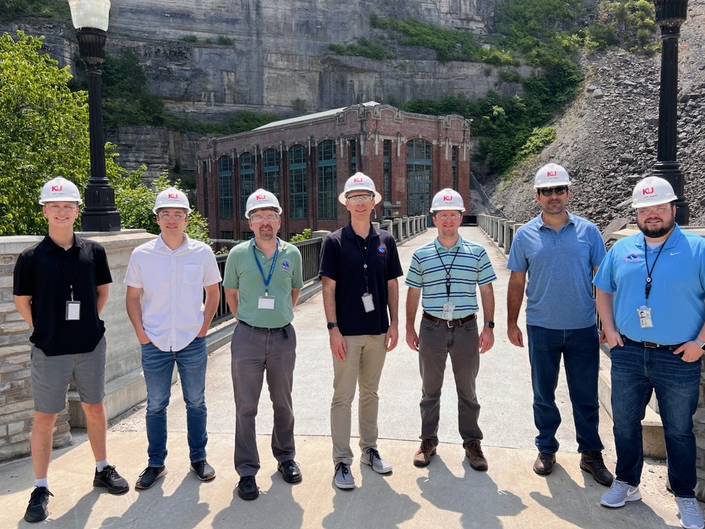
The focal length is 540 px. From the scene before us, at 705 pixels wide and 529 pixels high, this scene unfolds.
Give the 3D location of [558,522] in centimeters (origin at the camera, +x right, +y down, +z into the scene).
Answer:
(141, 176, 370)

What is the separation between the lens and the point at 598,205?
1395 inches

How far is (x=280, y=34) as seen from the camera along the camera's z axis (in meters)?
69.8

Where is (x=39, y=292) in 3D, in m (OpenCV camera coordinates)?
(-2.27, 0.20, 3.93)

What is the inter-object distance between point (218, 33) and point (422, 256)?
2893 inches

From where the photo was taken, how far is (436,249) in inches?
178

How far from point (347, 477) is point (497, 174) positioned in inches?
2254

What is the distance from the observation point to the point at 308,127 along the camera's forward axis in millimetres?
43094

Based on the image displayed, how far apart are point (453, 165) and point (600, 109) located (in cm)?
2110

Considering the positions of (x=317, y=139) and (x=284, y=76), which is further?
(x=284, y=76)

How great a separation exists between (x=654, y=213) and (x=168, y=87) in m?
70.6

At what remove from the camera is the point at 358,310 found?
4.27 metres

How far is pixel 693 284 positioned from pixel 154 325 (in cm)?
390

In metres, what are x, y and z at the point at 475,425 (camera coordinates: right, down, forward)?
(1.03, 1.35, 4.54)

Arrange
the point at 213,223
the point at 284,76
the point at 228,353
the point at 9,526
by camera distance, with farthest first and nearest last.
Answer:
the point at 284,76 > the point at 213,223 > the point at 228,353 > the point at 9,526

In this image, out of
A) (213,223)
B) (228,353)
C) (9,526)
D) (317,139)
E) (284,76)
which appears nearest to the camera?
(9,526)

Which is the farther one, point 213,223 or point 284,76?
point 284,76

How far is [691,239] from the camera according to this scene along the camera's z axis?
3.65 m

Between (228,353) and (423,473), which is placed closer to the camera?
(423,473)

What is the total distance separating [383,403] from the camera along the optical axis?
19.6 ft

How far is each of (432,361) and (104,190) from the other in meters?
4.28

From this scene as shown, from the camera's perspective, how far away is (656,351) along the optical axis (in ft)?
12.3

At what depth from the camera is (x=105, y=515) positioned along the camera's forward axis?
387cm
